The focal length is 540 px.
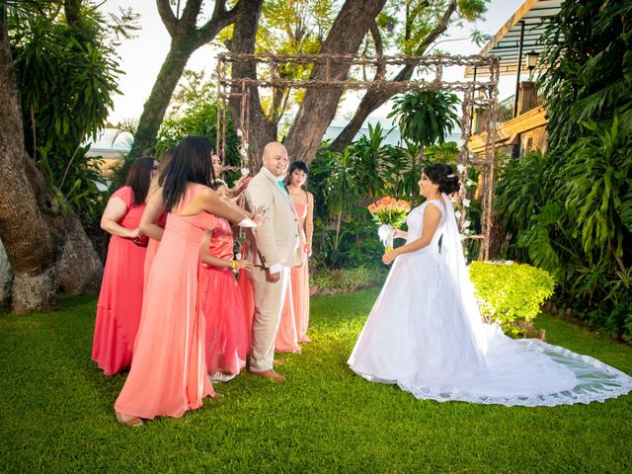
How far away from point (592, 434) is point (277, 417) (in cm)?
213

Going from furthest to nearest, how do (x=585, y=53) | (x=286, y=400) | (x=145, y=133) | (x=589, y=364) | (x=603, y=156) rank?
(x=145, y=133)
(x=585, y=53)
(x=603, y=156)
(x=589, y=364)
(x=286, y=400)

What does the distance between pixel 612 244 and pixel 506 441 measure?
13.2 ft

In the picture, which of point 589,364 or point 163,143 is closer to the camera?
point 589,364

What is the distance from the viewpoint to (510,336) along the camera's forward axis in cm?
622

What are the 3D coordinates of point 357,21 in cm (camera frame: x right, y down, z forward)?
(58, -301, 759)

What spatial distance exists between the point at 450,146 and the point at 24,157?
8813mm

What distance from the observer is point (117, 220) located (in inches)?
177

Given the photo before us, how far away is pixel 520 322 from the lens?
618 centimetres

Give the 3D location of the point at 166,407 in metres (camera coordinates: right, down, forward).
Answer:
(-1.00, 1.14, 3.63)

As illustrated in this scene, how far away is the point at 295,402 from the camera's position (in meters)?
4.09

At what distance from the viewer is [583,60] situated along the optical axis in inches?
303

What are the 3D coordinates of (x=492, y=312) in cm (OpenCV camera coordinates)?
(182, 78, 562)

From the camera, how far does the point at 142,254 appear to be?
471 centimetres

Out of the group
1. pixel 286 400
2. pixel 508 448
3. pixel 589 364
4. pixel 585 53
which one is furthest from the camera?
pixel 585 53

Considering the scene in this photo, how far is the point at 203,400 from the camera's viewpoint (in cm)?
405

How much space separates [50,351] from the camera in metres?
5.29

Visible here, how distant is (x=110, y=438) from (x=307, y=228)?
3562 mm

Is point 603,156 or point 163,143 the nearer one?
point 603,156

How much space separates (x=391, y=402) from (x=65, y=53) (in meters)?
7.09

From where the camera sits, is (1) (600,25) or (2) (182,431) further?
(1) (600,25)

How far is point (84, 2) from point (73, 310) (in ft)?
20.9

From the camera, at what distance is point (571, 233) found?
697cm
